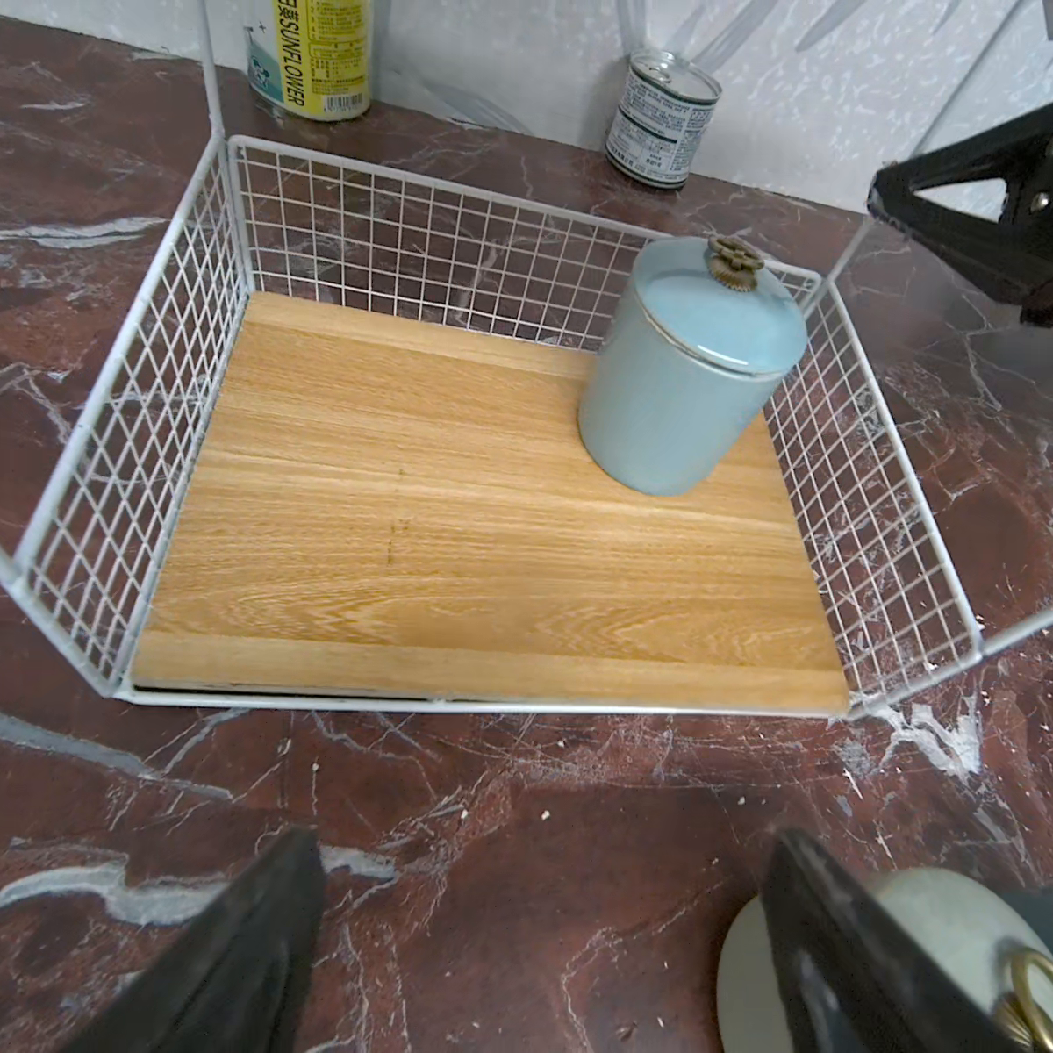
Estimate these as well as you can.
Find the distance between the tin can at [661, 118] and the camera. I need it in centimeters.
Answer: That's 44.3 cm.
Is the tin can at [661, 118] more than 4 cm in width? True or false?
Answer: True.
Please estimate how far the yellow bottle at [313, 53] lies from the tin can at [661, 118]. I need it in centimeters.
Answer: Close to 24.4 cm.
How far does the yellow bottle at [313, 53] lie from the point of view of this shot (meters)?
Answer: It's roughly 0.375 m from the lens.
